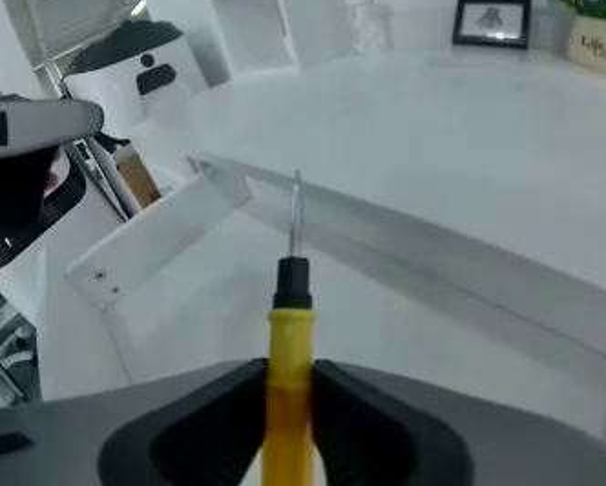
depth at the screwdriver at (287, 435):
99 mm.
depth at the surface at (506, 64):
316 mm.
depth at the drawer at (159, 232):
346 mm.
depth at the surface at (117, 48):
727 mm.
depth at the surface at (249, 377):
95 mm.
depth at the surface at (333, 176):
190 mm.
